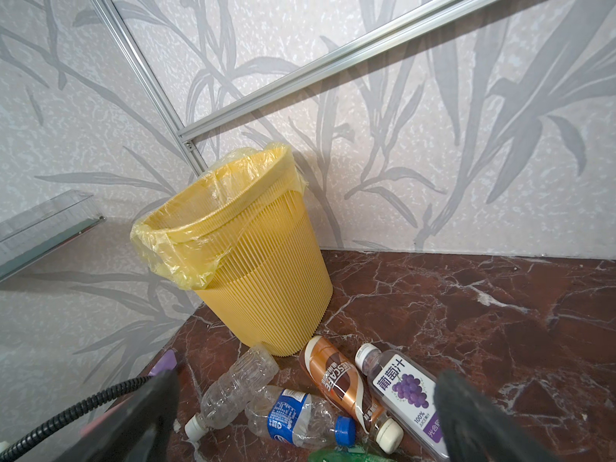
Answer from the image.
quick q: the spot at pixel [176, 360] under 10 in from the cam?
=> nope
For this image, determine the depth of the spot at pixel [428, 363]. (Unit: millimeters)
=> 383 mm
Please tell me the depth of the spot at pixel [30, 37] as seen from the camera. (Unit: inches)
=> 21.1 in
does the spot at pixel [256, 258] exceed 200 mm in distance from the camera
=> yep
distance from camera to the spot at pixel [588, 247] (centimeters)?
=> 42.7 cm
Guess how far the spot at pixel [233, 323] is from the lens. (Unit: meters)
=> 0.475 m
